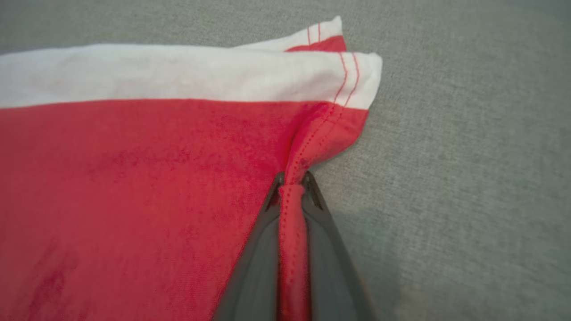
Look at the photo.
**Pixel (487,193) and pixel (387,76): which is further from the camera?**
pixel (387,76)

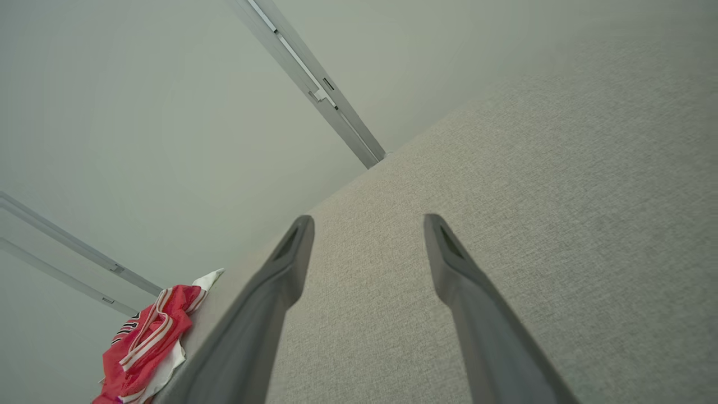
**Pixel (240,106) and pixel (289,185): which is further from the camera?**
pixel (289,185)

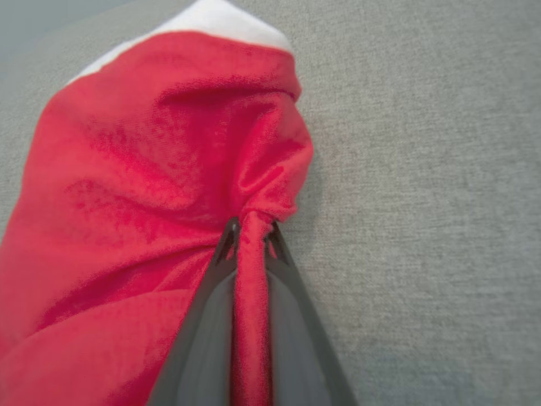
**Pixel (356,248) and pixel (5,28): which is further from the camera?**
pixel (5,28)

